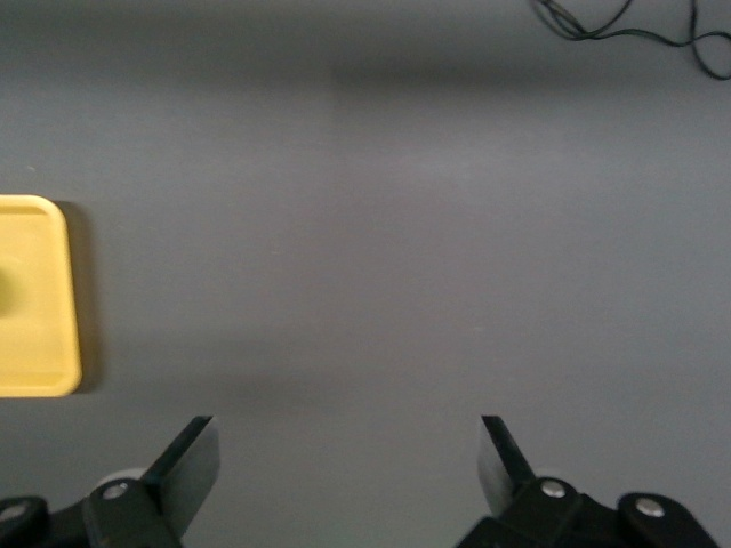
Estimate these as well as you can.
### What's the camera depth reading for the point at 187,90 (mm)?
550 millimetres

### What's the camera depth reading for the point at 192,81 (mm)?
549 millimetres

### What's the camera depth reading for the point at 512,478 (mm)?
113 millimetres

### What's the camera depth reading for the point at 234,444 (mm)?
615 millimetres

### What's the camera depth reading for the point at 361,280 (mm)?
583 millimetres

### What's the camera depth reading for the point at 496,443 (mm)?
128 millimetres

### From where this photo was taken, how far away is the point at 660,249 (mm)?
577 millimetres

